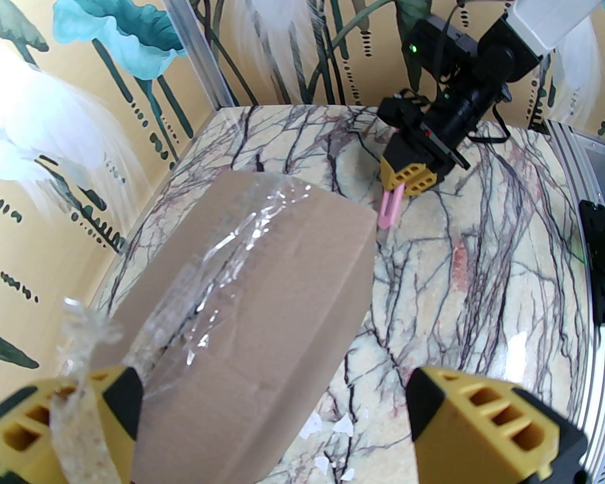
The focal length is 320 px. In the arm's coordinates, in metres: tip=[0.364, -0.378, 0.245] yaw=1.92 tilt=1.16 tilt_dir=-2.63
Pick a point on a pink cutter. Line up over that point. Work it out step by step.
Pink cutter: pixel (392, 208)
Going straight down, the gripper lands at: (339, 415)
Error right in the picture ≈ 0.096 m
Error up in the picture ≈ 0.219 m
Picture right, in the arm's axes = (cos(yaw), sin(yaw)) = (cos(1.92), sin(1.92)) = (-0.342, 0.940)
Picture up, in the arm's axes = (-sin(yaw), cos(yaw)) = (-0.940, -0.342)
Move = error right × picture right + error up × picture up = 0.096 × (-0.342, 0.940) + 0.219 × (-0.940, -0.342) = (-0.239, 0.015) m
Goal = tip + move = (0.364, -0.378) + (-0.239, 0.015) = (0.125, -0.363) m
Distance to move = √((-0.239)² + 0.015²) = 0.239 m
Lined up before moving (within 0.02 m)? 0.239 ≥ 0.02, so no
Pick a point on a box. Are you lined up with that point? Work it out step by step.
Box: pixel (265, 321)
Going straight down, the gripper lands at: (339, 415)
Error right in the picture ≈ -0.017 m
Error up in the picture ≈ 0.046 m
Picture right, in the arm's axes = (cos(yaw), sin(yaw)) = (cos(1.92), sin(1.92)) = (-0.342, 0.940)
Picture up, in the arm's axes = (-sin(yaw), cos(yaw)) = (-0.940, -0.342)
Move = error right × picture right + error up × picture up = -0.017 × (-0.342, 0.940) + 0.046 × (-0.940, -0.342) = (-0.037, -0.032) m
Goal = tip + move = (0.364, -0.378) + (-0.037, -0.032) = (0.327, -0.410) m
Distance to move = √((-0.037)² + (-0.032)²) = 0.049 m
Lined up (within 0.02 m)? 0.049 ≥ 0.02, so no
